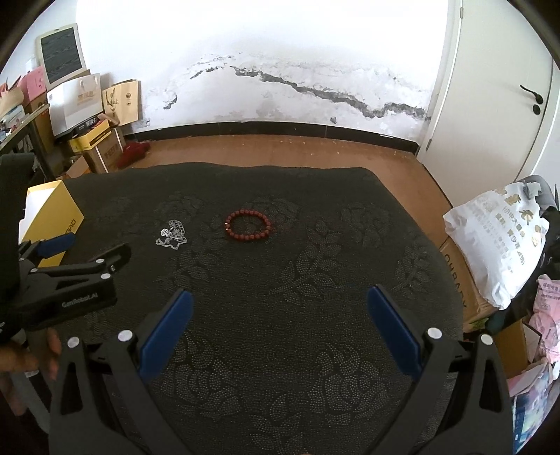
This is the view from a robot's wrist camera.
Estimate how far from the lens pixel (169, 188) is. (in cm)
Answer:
Looks like 38.2cm.
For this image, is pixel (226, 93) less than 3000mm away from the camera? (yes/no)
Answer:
Yes.
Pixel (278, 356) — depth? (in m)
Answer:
Around 0.207m.
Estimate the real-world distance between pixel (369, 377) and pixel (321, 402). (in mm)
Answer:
~62mm
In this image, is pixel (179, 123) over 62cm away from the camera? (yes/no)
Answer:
Yes.
